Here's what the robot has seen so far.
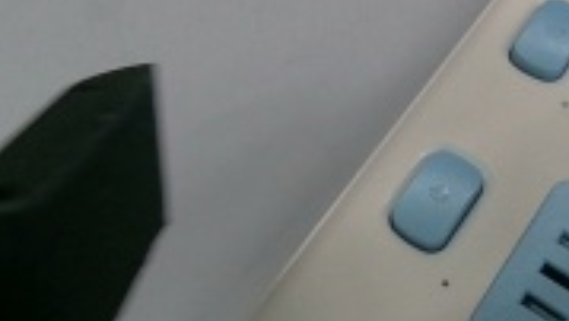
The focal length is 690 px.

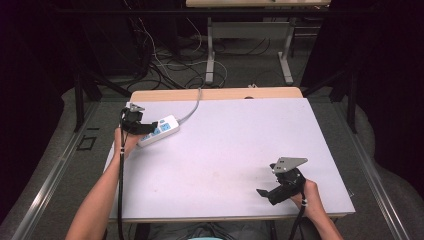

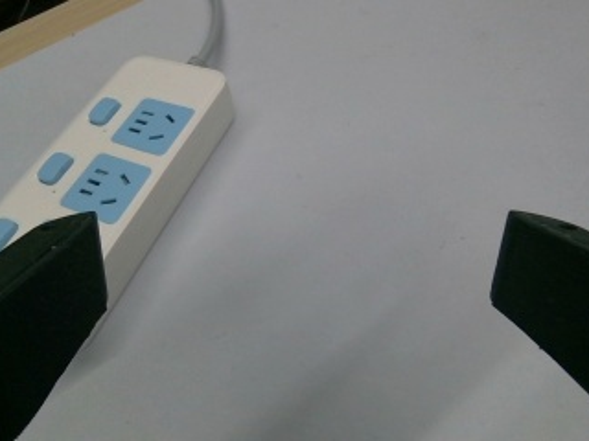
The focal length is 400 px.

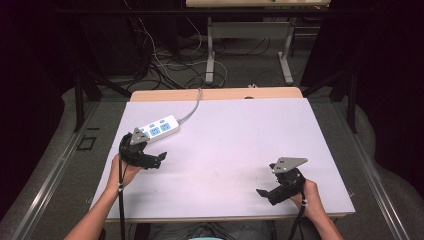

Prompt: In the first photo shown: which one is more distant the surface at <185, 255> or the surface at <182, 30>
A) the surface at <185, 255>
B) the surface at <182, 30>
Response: B)

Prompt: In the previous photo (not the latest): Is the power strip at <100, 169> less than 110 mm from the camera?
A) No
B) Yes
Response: A)

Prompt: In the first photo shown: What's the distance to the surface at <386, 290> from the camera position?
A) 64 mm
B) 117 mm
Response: B)

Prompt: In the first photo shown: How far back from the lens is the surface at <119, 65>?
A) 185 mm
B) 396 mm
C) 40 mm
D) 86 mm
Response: A)

